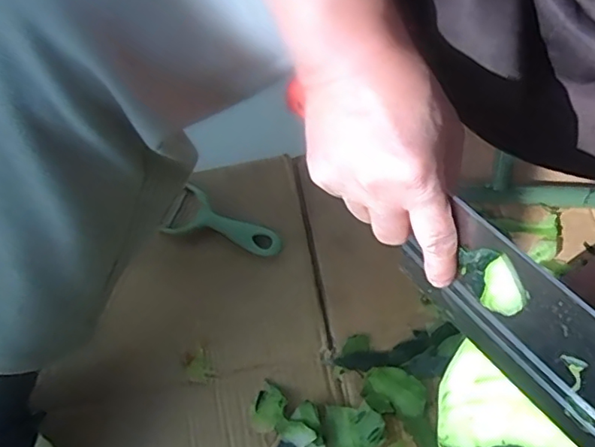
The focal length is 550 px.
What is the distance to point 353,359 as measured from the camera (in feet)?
1.78

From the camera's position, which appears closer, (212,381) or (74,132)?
(74,132)

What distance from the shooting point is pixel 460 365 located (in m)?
0.42

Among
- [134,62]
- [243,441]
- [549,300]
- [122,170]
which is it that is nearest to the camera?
[549,300]

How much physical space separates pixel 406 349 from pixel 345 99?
1.093 ft

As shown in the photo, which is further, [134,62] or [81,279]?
[81,279]

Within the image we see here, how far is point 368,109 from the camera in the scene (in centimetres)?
27.5

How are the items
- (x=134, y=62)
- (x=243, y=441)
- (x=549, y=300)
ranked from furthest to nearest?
(x=243, y=441)
(x=134, y=62)
(x=549, y=300)

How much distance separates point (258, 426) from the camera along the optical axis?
0.53 m

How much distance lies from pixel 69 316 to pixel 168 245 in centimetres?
15.3

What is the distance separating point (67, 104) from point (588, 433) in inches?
13.37

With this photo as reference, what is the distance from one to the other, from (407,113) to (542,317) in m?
0.12

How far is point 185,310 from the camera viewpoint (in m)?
0.57

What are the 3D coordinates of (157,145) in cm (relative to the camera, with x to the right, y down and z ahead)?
(-8.9, -5.0, 35.8)

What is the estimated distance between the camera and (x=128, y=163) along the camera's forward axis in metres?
0.38

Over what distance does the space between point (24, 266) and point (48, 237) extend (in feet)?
0.09

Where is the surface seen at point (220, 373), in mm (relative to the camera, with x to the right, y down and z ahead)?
(-77, 150, 559)

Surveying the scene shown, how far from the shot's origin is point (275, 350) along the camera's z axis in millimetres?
567

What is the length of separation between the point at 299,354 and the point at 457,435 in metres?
0.20

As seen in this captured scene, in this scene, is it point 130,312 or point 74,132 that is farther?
point 130,312

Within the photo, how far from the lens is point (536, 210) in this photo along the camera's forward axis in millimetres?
596

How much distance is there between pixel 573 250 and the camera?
1.896ft

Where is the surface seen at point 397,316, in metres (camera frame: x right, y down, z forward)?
(0.102, 0.096, 0.563)
